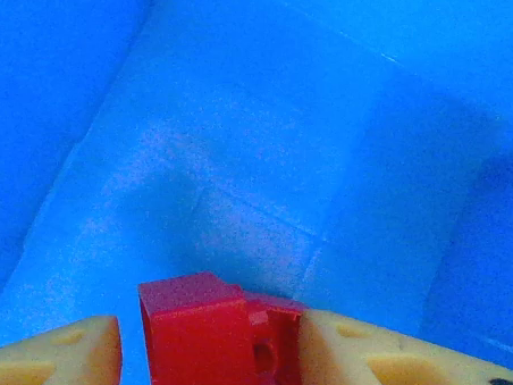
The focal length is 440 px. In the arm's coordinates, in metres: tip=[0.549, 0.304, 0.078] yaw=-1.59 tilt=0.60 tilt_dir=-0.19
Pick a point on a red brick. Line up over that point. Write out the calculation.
Red brick: pixel (204, 382)
Spot straight below the gripper: (210, 334)
Error right in the image ≈ -0.002 m
Error up in the image ≈ -0.007 m
Image right, in the arm's axes = (cos(yaw), sin(yaw)) = (cos(-1.59), sin(-1.59)) = (-0.019, -1.000)
Image up, in the arm's axes = (-sin(yaw), cos(yaw)) = (1.000, -0.019)
Move = error right × image right + error up × image up = -0.002 × (-0.019, -1.000) + (-0.007) × (1.000, -0.019) = (-0.007, 0.002) m
New position = tip + move = (0.549, 0.304) + (-0.007, 0.002) = (0.542, 0.306) m
Length of the move = √((-0.007)² + 0.002²) = 0.007 m
Lined up before the move (within 0.02 m)? 0.007 < 0.02, so yes
